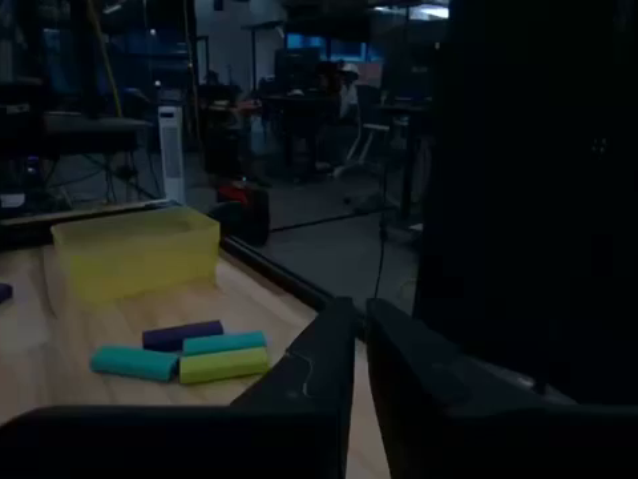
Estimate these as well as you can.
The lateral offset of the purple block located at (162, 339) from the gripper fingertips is 16 centimeters to the left.
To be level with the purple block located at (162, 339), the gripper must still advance 25 centimeters.
